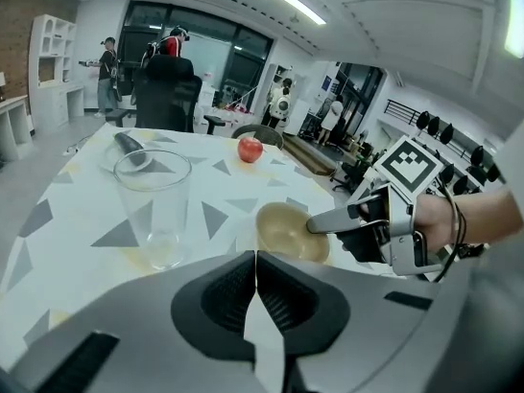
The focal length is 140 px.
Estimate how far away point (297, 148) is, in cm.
342.4
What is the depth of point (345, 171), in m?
2.419
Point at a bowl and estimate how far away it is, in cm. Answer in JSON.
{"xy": [285, 228], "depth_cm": 22.2}
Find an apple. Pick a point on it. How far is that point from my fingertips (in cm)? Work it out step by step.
Where the fingertips would meet: at (263, 246), depth ≈ 11.0 cm
Apple: at (250, 150), depth ≈ 42.1 cm
Ahead = object depth - fingertip depth = 42.1 - 11.0 = 31.1 cm
Right of the fingertips ≈ -1.9 cm
Down from the fingertips ≈ -14.1 cm
Distance = √(ahead² + right² + down²) = √(31.1² + (-1.9)² + (-14.1)²) = 34.2 cm
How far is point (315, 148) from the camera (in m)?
3.683
